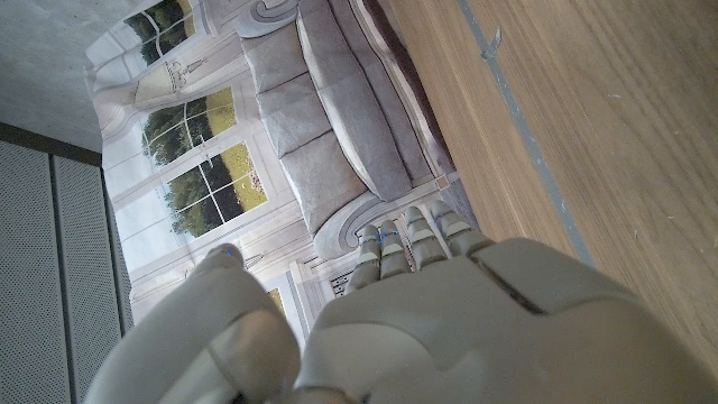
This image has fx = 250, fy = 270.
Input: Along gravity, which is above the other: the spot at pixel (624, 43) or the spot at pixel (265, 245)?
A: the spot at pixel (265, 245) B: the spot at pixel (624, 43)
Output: A
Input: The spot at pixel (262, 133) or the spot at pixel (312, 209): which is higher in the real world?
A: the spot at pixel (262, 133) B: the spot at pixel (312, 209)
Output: A
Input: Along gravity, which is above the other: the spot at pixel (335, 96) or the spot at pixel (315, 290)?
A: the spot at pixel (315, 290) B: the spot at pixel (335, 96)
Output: A
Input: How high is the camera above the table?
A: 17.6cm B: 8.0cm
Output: A
